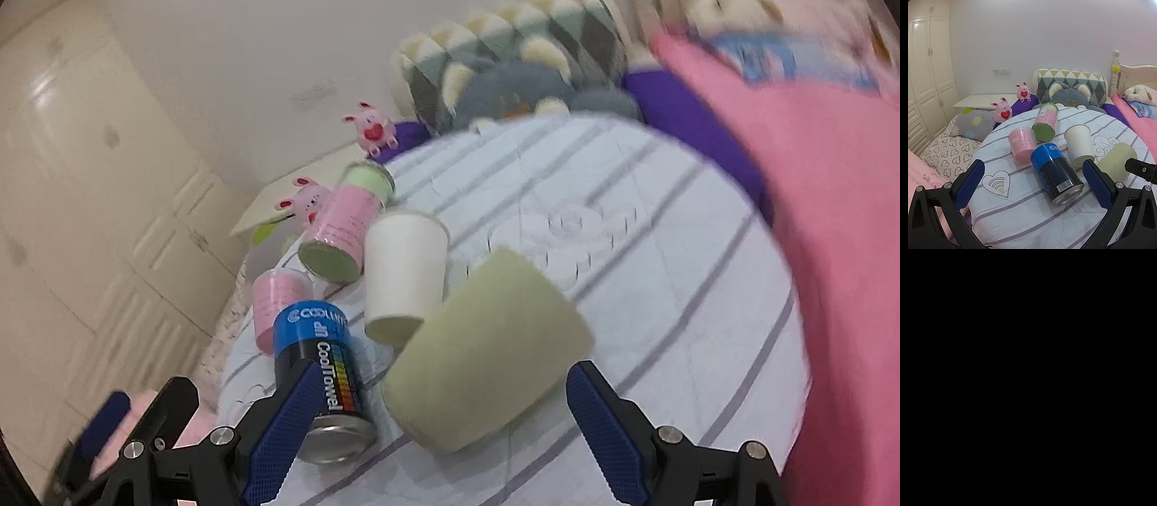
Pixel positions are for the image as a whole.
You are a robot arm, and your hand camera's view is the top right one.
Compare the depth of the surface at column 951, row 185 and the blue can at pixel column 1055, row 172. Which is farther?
blue can at pixel column 1055, row 172
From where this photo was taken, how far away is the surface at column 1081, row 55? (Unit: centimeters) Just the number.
96.6
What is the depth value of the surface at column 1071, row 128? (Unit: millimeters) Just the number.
273
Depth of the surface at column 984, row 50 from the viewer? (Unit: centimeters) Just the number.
118.8
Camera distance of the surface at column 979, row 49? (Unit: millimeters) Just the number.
1196
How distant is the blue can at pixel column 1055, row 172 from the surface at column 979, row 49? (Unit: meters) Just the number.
1.629
